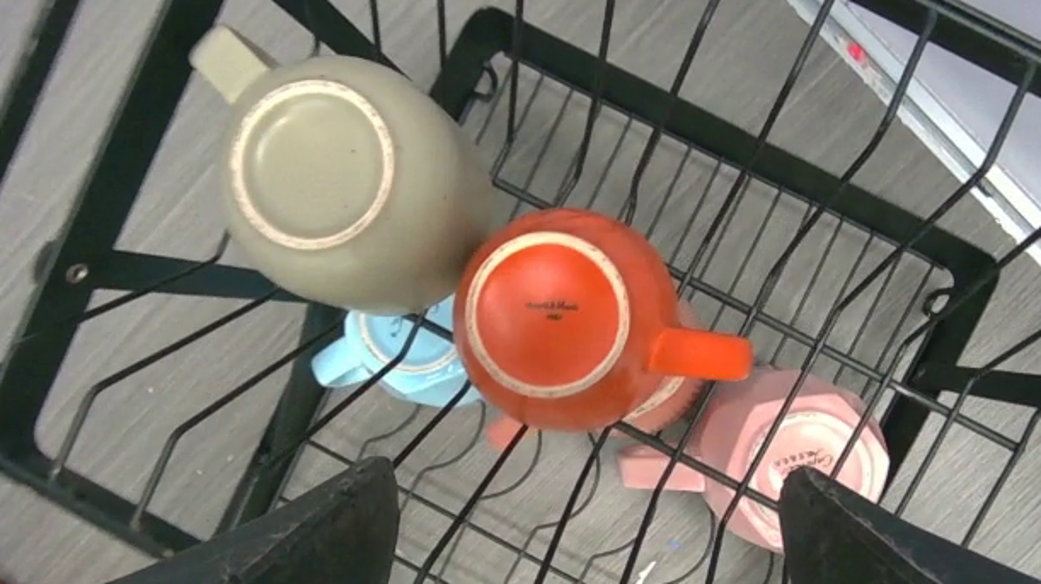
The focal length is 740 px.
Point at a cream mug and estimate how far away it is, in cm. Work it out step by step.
Pixel: (356, 177)
Edges: (304, 297), (360, 60)
Apparent size = sqrt((360 - 304)^2 + (297 - 60)^2) = 244 px
Real size: about 5.9 cm
Depth = focal length * real size / apparent size = 740 * 5.9 / 244 = 17.9 cm
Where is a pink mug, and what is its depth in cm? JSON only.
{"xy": [828, 411], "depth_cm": 28.1}
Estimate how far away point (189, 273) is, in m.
0.230
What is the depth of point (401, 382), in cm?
29.4
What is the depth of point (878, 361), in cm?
38.8
